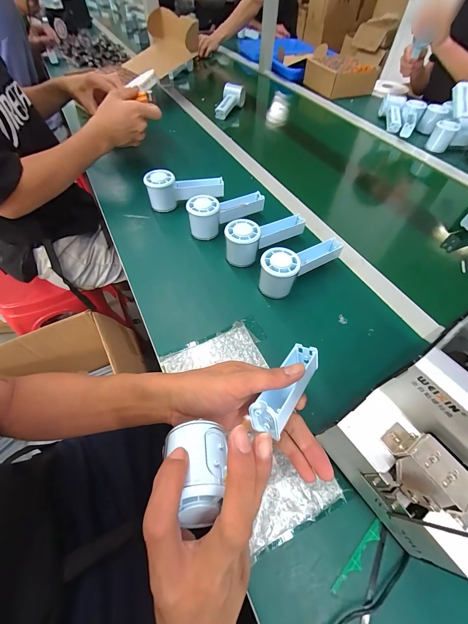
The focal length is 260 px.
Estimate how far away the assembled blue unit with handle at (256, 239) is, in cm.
44.0
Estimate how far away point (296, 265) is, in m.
0.380
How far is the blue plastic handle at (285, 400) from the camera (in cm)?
25.3
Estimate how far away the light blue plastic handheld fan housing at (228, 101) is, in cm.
81.0
